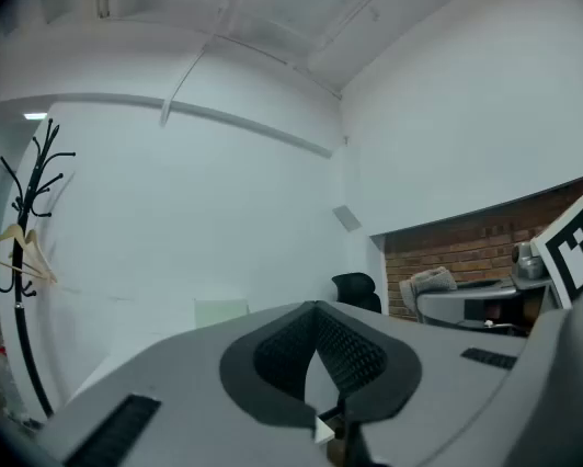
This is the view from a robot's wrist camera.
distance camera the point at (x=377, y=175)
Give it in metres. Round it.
The point at (x=377, y=175) sits about 1.13 m away.

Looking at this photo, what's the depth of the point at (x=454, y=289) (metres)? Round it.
Close to 0.13 m.

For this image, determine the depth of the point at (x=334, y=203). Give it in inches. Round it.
51 in from the camera.

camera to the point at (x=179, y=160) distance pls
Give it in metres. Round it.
Roughly 0.82 m.

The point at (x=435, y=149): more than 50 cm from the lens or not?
Yes.

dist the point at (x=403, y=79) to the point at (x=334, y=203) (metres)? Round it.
About 1.27 m, straight-line.

